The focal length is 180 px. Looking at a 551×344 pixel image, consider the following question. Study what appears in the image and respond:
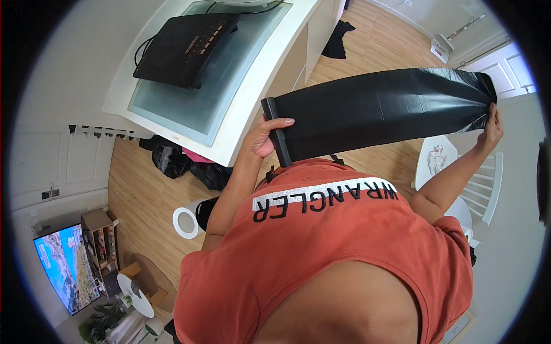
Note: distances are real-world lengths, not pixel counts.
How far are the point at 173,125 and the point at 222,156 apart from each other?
0.20 meters

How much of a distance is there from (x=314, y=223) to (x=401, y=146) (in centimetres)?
134.9

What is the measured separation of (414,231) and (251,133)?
0.31 metres

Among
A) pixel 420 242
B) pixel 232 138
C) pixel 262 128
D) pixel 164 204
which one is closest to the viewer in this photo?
pixel 420 242

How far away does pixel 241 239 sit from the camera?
0.18 m

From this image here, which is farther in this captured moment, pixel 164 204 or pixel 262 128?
pixel 164 204

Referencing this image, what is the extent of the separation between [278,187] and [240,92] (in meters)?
0.32

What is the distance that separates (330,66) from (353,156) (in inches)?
29.65

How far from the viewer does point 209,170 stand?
3.561 ft

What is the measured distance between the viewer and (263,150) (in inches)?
13.57

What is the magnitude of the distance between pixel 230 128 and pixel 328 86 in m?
0.28

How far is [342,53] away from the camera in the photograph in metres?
1.11

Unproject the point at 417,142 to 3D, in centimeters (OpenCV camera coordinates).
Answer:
(114.2, -32.9, 112.2)

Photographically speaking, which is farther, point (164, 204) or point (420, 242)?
point (164, 204)

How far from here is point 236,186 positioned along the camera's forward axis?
13.92 inches

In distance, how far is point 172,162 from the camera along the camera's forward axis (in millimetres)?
1171

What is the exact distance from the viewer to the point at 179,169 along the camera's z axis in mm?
1162

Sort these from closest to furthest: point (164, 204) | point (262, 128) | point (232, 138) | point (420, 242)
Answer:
point (420, 242) < point (262, 128) < point (232, 138) < point (164, 204)

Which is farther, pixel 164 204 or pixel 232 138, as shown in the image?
pixel 164 204

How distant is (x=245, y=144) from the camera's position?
34.0cm

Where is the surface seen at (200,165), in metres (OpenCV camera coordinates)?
(-0.534, -0.109, 1.092)

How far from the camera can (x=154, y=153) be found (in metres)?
1.15

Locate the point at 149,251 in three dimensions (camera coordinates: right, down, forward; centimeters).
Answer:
(-152.1, 81.5, 152.0)
